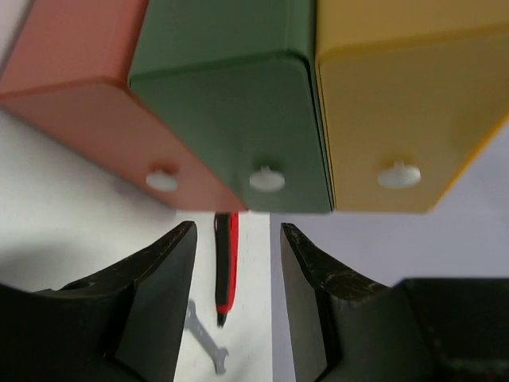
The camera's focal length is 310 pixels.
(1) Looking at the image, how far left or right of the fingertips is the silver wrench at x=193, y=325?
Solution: Left by 2.1in
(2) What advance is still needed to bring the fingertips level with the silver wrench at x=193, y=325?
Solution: Roughly 0.7in
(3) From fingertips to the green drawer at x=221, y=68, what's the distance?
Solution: Roughly 3.0in
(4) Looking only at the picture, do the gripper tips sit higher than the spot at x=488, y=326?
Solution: Yes
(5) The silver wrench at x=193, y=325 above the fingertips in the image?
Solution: No
